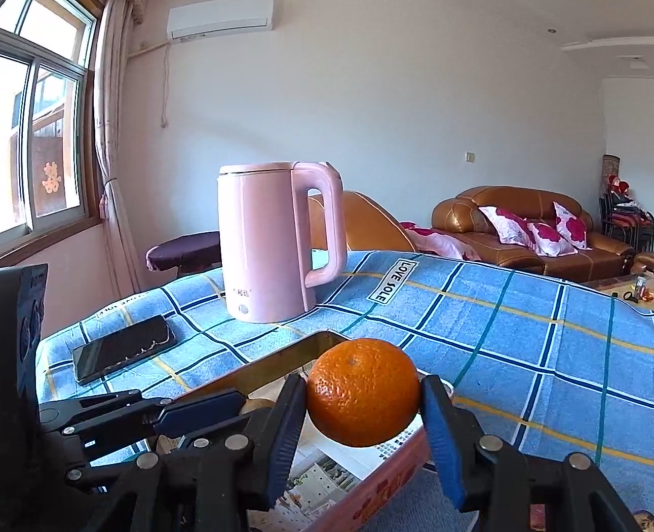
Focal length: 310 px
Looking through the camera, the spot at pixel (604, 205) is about 2.567 meters away.
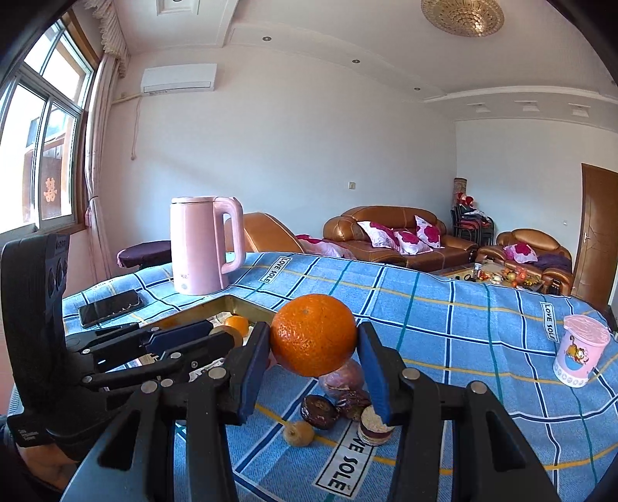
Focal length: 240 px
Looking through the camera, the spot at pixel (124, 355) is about 0.125 meters away.
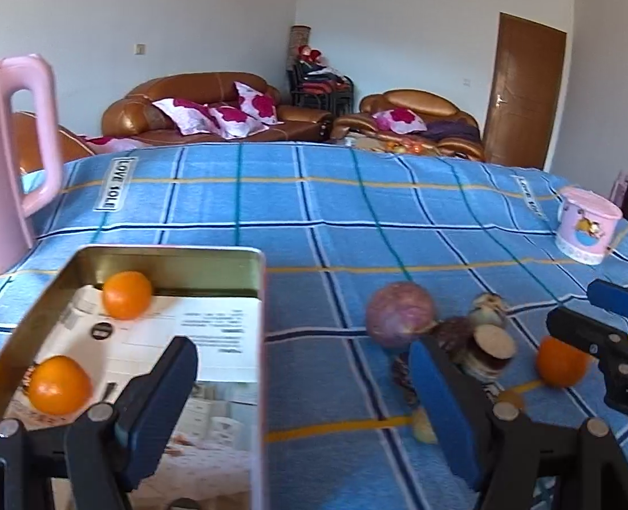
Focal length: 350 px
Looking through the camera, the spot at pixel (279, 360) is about 0.217 meters away.
